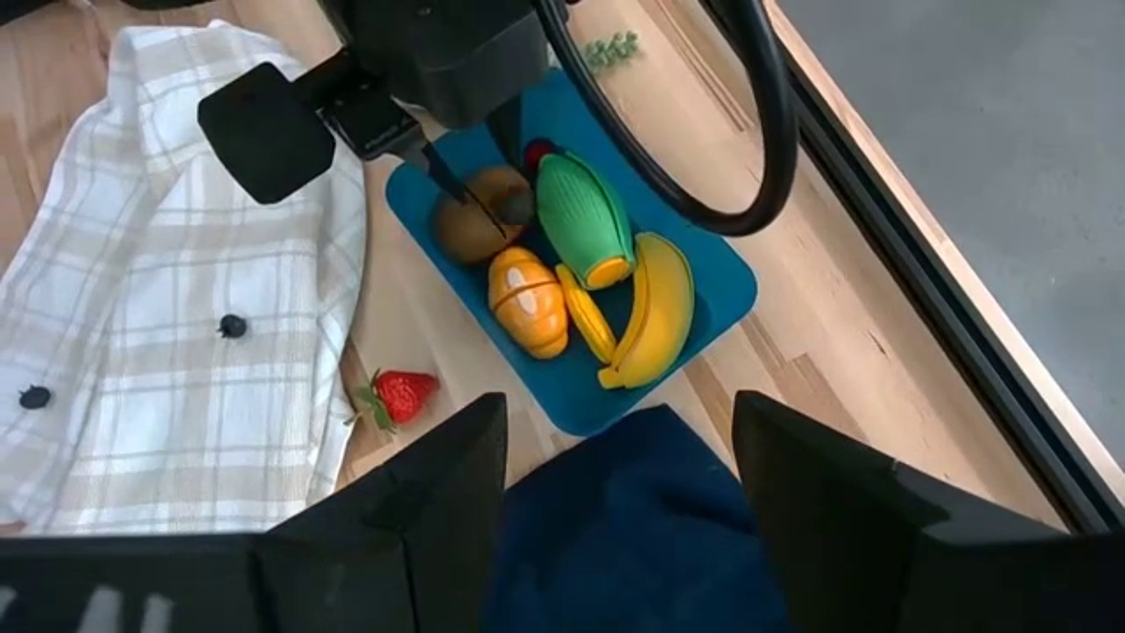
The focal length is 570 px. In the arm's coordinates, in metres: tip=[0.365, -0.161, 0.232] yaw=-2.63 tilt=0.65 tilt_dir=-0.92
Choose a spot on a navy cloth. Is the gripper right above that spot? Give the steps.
Navy cloth: at (616, 510)
Going straight down, the gripper lands at: (634, 460)
Error right in the image ≈ -0.010 m
Error up in the image ≈ -0.026 m
Image right, in the arm's axes = (cos(yaw), sin(yaw)) = (cos(-2.63), sin(-2.63)) = (-0.872, -0.490)
Image up, in the arm's axes = (-sin(yaw), cos(yaw)) = (0.490, -0.872)
Move = error right * image right + error up * image up = -0.010 * (-0.872, -0.490) + (-0.026) * (0.490, -0.872) = (-0.004, 0.028) m
New position = tip + move = (0.365, -0.161) + (-0.004, 0.028) = (0.361, -0.133) m
Length of the move = sqrt((-0.004)^2 + 0.028^2) = 0.028 m
Lined up (within 0.02 m)? 0.028 >= 0.02, so no
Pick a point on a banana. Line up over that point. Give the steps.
Banana: at (651, 317)
Going straight down, the gripper lands at: (634, 460)
Error right in the image ≈ 0.012 m
Error up in the image ≈ 0.078 m
Image right, in the arm's axes = (cos(yaw), sin(yaw)) = (cos(-2.63), sin(-2.63)) = (-0.872, -0.490)
Image up, in the arm's axes = (-sin(yaw), cos(yaw)) = (0.490, -0.872)
Move = error right * image right + error up * image up = 0.012 * (-0.872, -0.490) + 0.078 * (0.490, -0.872) = (0.028, -0.074) m
New position = tip + move = (0.365, -0.161) + (0.028, -0.074) = (0.393, -0.235) m
Length of the move = sqrt(0.028^2 + (-0.074)^2) = 0.079 m
Already lined up (within 0.02 m)? 0.079 >= 0.02, so no
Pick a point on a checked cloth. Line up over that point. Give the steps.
Checked cloth: at (176, 299)
Going straight down, the gripper lands at: (634, 460)
Error right in the image ≈ -0.286 m
Error up in the image ≈ 0.097 m
Image right, in the arm's axes = (cos(yaw), sin(yaw)) = (cos(-2.63), sin(-2.63)) = (-0.872, -0.490)
Image up, in the arm's axes = (-sin(yaw), cos(yaw)) = (0.490, -0.872)
Move = error right * image right + error up * image up = -0.286 * (-0.872, -0.490) + 0.097 * (0.490, -0.872) = (0.297, 0.056) m
New position = tip + move = (0.365, -0.161) + (0.297, 0.056) = (0.662, -0.105) m
Length of the move = sqrt(0.297^2 + 0.056^2) = 0.302 m
Already lined up (within 0.02 m)? 0.302 >= 0.02, so no
